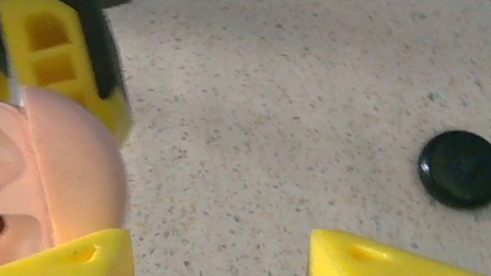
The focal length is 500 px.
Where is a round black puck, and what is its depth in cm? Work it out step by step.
Pixel: (459, 166)
Endpoints: (461, 131), (461, 208)
Size in pixels = 208 - 131 = 77 px
True size ~ 4.6 cm
Depth = focal length * true size / size in pixels = 500 * 4.6 / 77 = 29.9 cm
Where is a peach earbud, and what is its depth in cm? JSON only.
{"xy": [15, 184], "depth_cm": 11.3}
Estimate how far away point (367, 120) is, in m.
0.328
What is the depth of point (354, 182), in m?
0.309
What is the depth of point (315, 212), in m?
0.302
